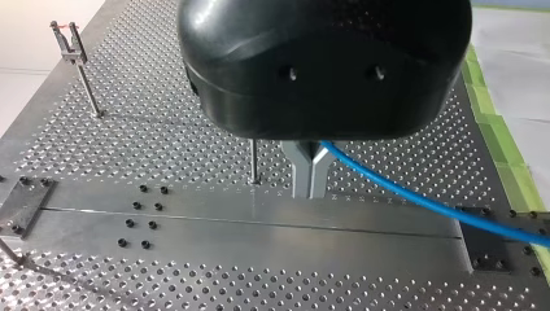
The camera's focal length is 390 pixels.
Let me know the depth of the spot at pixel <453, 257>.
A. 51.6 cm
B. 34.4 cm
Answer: A. 51.6 cm
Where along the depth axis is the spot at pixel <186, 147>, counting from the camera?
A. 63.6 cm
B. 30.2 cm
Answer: A. 63.6 cm
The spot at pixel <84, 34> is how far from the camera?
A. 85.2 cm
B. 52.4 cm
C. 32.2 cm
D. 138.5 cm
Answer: A. 85.2 cm
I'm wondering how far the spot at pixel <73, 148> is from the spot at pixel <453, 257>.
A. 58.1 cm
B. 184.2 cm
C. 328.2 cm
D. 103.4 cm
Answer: A. 58.1 cm
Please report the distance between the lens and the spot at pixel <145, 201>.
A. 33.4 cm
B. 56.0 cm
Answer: B. 56.0 cm
